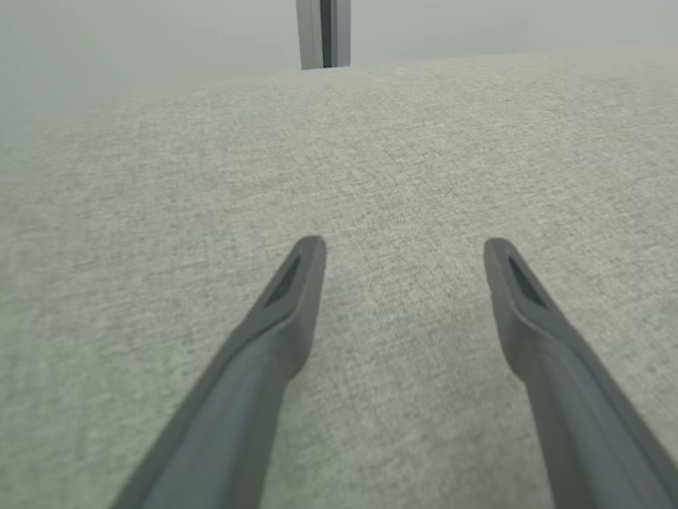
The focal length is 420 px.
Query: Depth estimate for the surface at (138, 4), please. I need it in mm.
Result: 458 mm
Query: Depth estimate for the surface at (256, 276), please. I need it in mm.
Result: 126 mm
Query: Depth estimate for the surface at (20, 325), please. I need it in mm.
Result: 121 mm
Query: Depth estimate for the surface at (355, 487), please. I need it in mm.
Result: 87 mm
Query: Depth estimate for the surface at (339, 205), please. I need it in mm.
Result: 147 mm
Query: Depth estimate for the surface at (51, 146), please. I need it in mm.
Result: 185 mm
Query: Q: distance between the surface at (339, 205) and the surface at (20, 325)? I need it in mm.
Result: 91 mm
